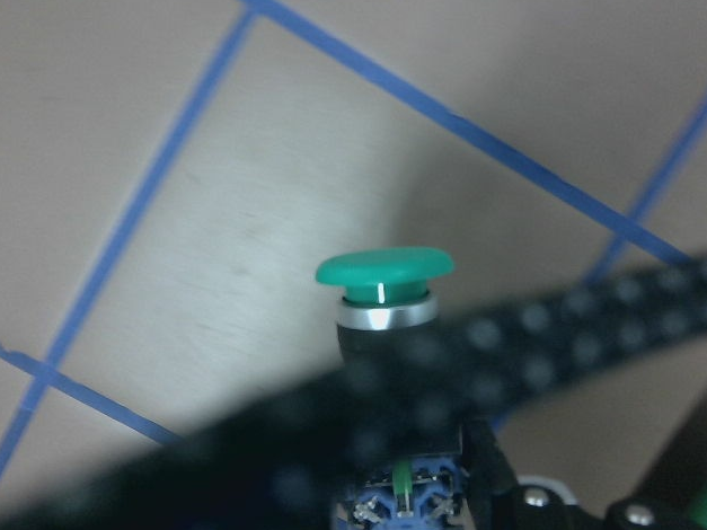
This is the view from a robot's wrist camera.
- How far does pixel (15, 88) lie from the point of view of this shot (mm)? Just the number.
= 282
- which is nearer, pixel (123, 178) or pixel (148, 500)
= pixel (148, 500)
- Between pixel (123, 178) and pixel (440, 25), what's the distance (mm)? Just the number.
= 190
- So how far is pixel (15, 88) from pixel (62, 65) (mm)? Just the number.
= 29
